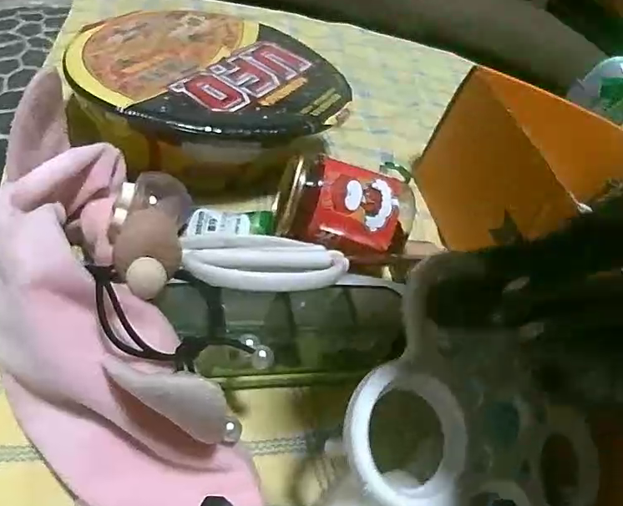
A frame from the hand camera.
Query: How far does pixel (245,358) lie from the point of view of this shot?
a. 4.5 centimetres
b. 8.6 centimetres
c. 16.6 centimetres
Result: c
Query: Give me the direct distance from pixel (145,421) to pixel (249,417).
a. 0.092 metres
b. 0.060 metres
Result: b
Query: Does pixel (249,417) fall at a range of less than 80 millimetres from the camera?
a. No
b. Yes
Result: a
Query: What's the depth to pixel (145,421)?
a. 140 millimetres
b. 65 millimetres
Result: a
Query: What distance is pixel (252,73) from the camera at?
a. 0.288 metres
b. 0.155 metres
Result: a
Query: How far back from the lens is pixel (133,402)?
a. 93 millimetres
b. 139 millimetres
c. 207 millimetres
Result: b
